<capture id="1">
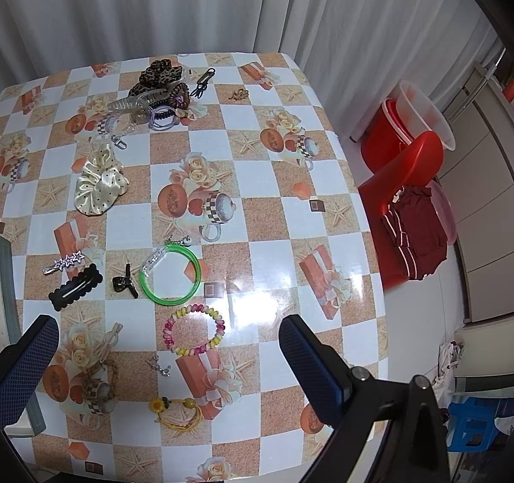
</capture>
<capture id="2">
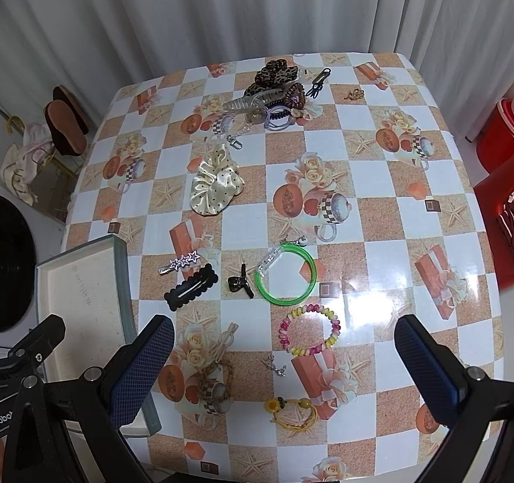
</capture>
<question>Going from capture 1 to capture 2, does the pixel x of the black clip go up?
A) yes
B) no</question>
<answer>A</answer>
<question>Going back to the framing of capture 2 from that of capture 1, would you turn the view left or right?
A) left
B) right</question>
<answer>A</answer>
